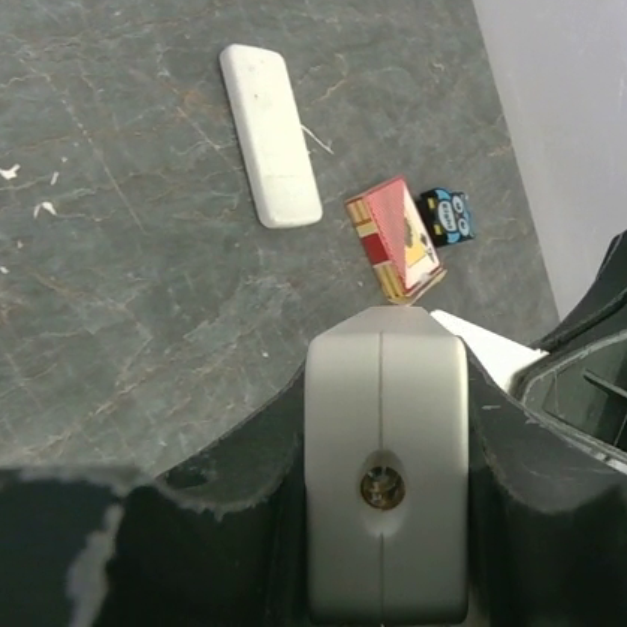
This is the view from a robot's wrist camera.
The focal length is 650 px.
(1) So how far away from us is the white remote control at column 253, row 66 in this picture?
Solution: It's 461 mm away.
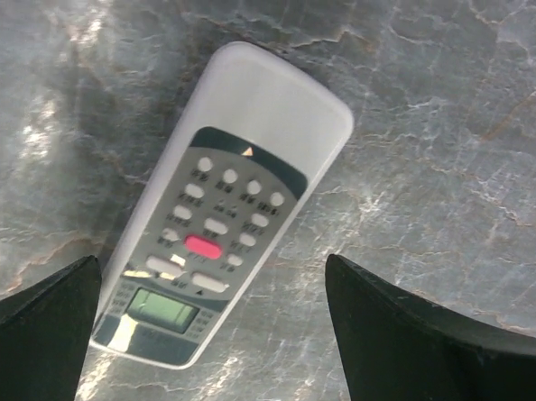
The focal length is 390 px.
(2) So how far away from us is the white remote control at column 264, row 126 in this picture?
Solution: It's 128 mm away.
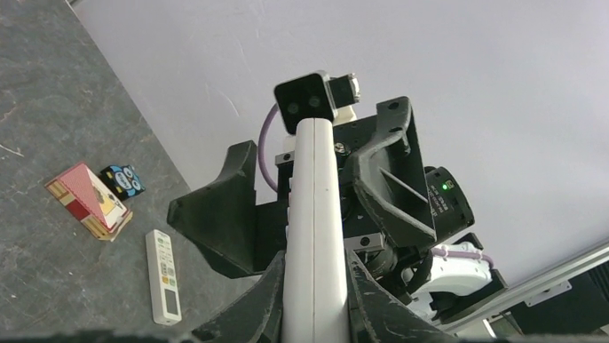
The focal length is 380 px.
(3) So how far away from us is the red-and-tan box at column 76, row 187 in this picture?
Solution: It's 482 mm away.
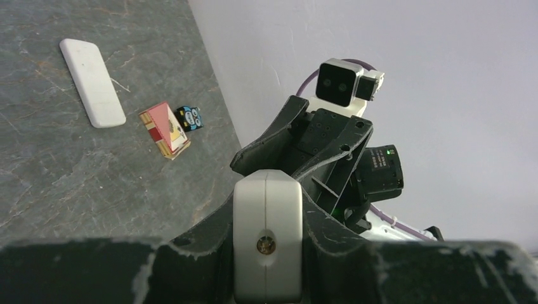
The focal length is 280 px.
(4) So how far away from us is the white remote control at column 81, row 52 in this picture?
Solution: It's 399 mm away.
